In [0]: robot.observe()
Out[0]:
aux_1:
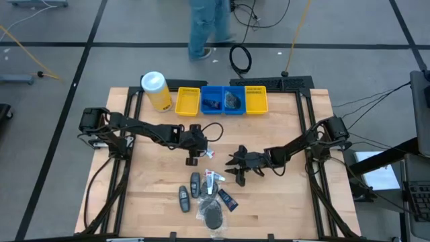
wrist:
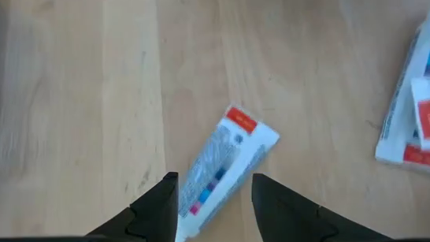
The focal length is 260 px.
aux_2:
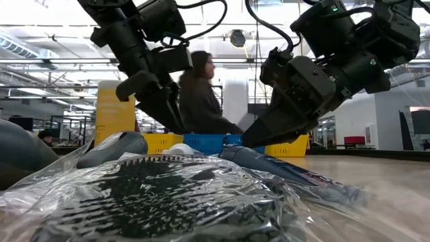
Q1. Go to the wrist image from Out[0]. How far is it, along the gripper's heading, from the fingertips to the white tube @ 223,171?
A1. 42 mm.

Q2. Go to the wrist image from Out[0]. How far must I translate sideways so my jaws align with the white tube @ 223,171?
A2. Right: 10 mm.

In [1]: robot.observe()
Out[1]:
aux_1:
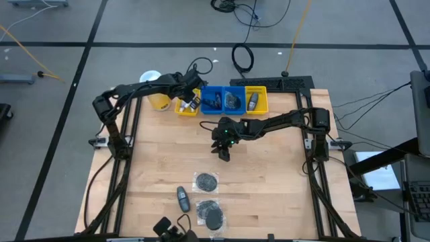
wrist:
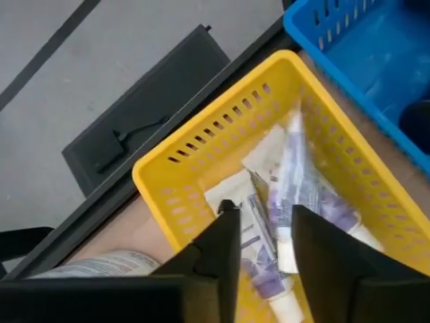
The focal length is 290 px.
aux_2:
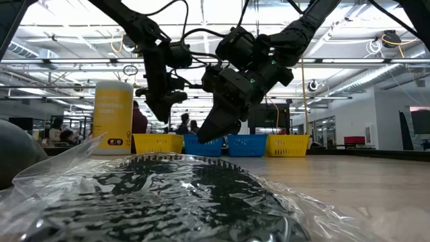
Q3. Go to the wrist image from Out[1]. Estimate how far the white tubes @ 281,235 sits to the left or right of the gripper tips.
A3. Right: 16 mm.

